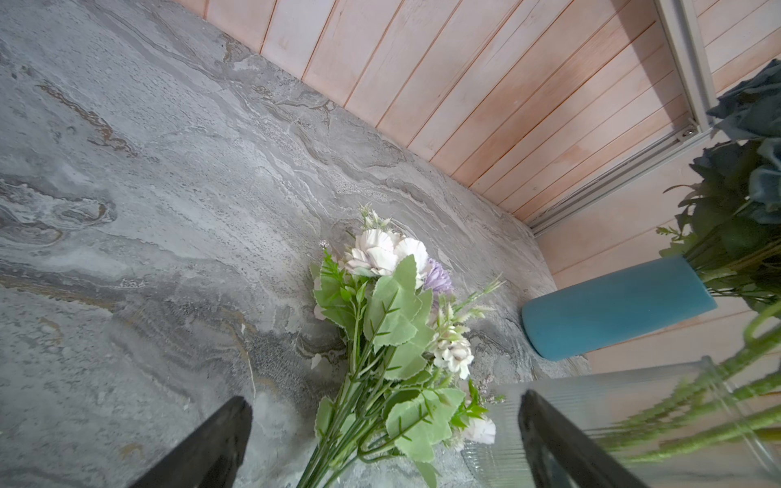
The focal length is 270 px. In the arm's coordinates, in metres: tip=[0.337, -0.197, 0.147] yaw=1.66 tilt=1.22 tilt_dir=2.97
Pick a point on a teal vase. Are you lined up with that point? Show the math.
Teal vase: pixel (612, 308)
Where the gripper would land if lowered straight down: (260, 446)
Offset right in the picture ≈ 0.399 m
Offset up in the picture ≈ 0.156 m
Picture right, in the arm's axes = (cos(yaw), sin(yaw)) = (cos(1.66), sin(1.66)) = (-0.089, 0.996)
Picture up, in the arm's axes = (-sin(yaw), cos(yaw)) = (-0.996, -0.089)
Move = offset right × picture right + offset up × picture up = 0.399 × (-0.089, 0.996) + 0.156 × (-0.996, -0.089) = (-0.191, 0.384) m
Target = tip + move = (0.337, -0.197) + (-0.191, 0.384) = (0.146, 0.187) m
Distance to move = √((-0.191)² + 0.384²) = 0.429 m
Lined up (within 0.02 m)? 0.429 ≥ 0.02, so no
